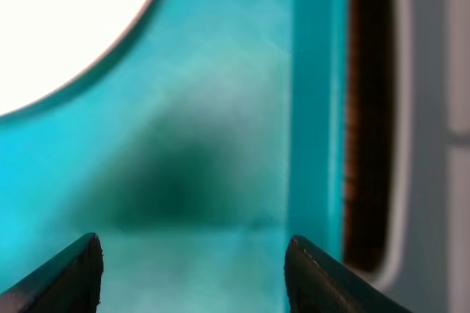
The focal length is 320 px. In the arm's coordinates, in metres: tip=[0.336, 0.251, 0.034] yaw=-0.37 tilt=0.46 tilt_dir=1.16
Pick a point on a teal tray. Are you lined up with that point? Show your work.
Teal tray: pixel (143, 160)
Spot straight below the gripper: (191, 221)
Error right in the picture ≈ -0.020 m
Error up in the picture ≈ 0.026 m
Picture right, in the arm's axes = (cos(yaw), sin(yaw)) = (cos(-0.37), sin(-0.37)) = (0.932, -0.362)
Picture up, in the arm's axes = (-sin(yaw), cos(yaw)) = (0.362, 0.932)
Move = error right × picture right + error up × picture up = -0.020 × (0.932, -0.362) + 0.026 × (0.362, 0.932) = (-0.009, 0.031) m
New position = tip + move = (0.336, 0.251) + (-0.009, 0.031) = (0.327, 0.282) m
Distance to move = √((-0.009)² + 0.031²) = 0.032 m
Lined up (within 0.02 m)? 0.032 ≥ 0.02, so no
